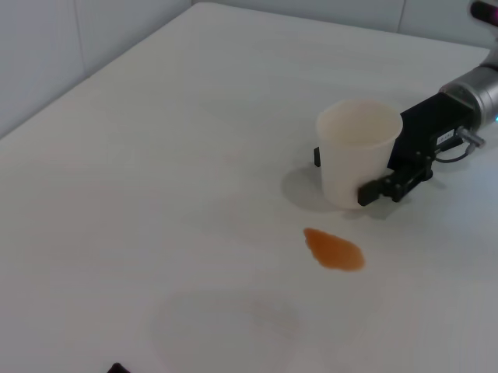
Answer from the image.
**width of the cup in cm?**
6.2

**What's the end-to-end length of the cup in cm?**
9.7

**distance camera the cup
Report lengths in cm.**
38.4

